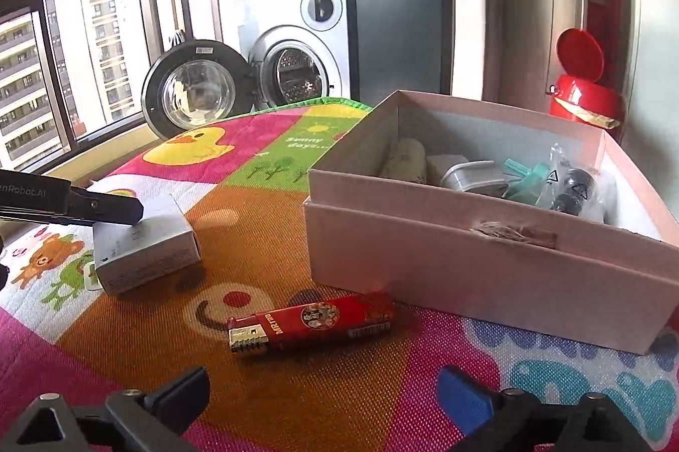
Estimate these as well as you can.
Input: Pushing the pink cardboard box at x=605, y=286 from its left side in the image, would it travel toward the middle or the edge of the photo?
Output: the edge
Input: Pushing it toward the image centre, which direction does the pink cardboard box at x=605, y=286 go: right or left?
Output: left
